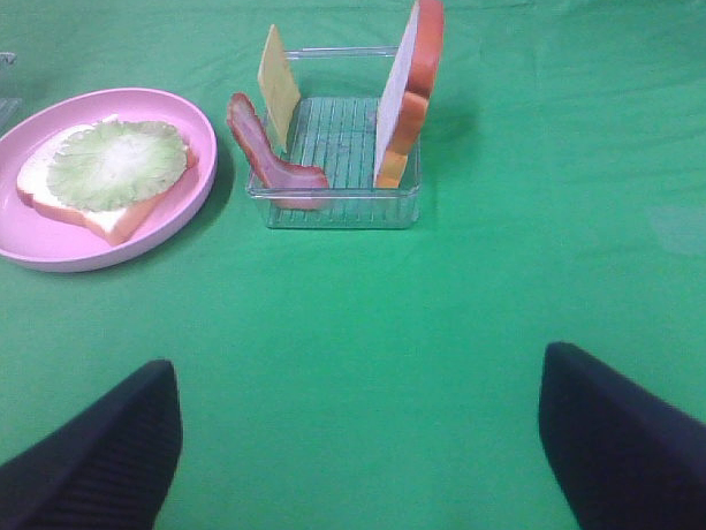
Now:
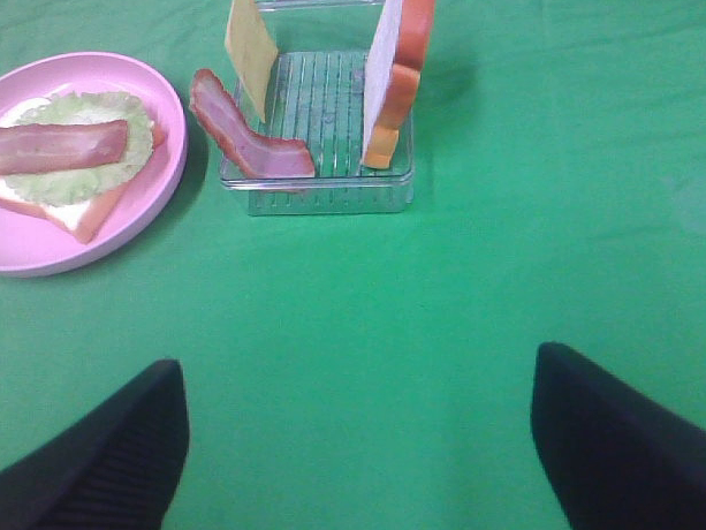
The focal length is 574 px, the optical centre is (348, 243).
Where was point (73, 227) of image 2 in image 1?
[108, 230]
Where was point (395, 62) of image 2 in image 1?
[407, 90]
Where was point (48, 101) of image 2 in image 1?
[93, 127]
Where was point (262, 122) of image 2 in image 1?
[283, 152]
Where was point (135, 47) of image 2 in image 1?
[173, 90]
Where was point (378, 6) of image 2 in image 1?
[390, 57]
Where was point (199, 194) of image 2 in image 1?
[223, 209]
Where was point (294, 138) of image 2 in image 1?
[312, 166]
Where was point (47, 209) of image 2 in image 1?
[86, 214]
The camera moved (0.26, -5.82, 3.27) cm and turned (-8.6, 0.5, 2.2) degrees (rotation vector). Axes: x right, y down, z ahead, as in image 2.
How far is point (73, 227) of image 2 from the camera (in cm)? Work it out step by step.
In image 1: (108, 230)
Lens distortion: small
Corrected for the turn = (108, 230) rotated by (8.6, -0.5, -2.2) degrees = (97, 152)
Parallax in y = 152 - 227 = -75 px
Pixels from centre = 152 - 243 = -91 px
Depth = (focal length * move down - pixels from centre * move ahead) / parallax = (574 * (-5.82) - (-91) * 3.27) / (-75) = (-3340.68 - (-297.57)) / (-75) = -3043.11 / (-75) = 40.6 cm
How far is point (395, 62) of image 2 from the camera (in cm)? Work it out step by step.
In image 1: (407, 90)
Lens distortion: small
Corrected for the turn = (407, 90) rotated by (8.6, -0.5, -2.2) degrees = (397, -9)
Parallax in y = -9 - 62 = -71 px
Pixels from centre = -9 - 243 = -252 px
Depth = (focal length * move down - pixels from centre * move ahead) / parallax = (574 * (-5.82) - (-252) * 3.27) / (-71) = (-3340.68 - (-824.04)) / (-71) = -2516.64 / (-71) = 35.4 cm
